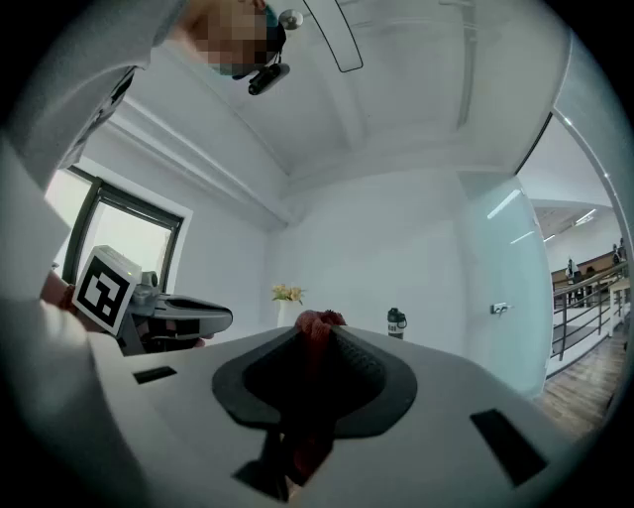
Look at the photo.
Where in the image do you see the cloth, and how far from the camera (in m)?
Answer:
315,341, 0.09 metres
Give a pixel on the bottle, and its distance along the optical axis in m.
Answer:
396,320, 0.61 metres
